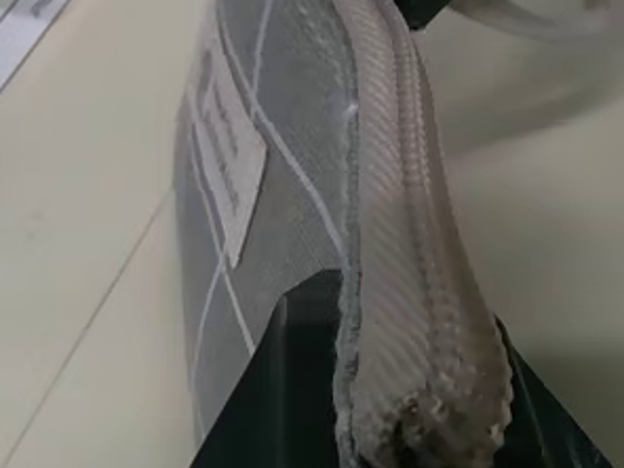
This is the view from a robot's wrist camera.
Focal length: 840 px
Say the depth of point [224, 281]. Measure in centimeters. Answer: 14.9 centimeters
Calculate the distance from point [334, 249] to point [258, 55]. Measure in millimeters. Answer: 40 millimeters
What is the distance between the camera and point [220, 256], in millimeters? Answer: 148 millimeters
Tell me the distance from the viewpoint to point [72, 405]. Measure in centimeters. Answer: 25.2 centimeters
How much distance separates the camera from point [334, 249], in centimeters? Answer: 10.4 centimeters
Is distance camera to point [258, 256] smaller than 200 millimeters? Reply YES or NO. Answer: YES
